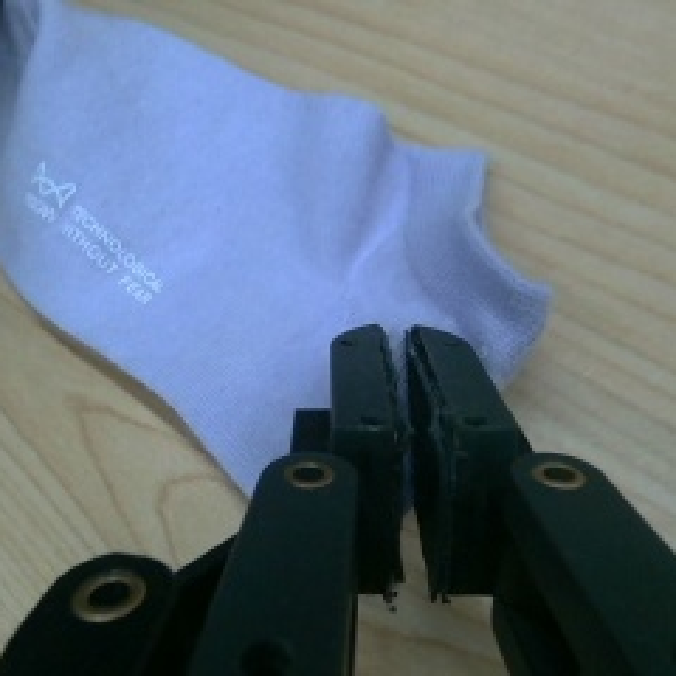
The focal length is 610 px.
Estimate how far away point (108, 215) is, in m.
0.143
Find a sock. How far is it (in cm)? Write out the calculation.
Position in the image: (218, 221)
Edges: (104, 357), (328, 97)
Apparent size = sqrt((328 - 104)^2 + (357 - 97)^2) = 343 px
True size ≈ 7.8 cm
Distance = focal length * true size / apparent size = 610 * 7.8 / 343 = 13.9 cm
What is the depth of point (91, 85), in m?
0.159
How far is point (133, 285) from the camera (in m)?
0.131
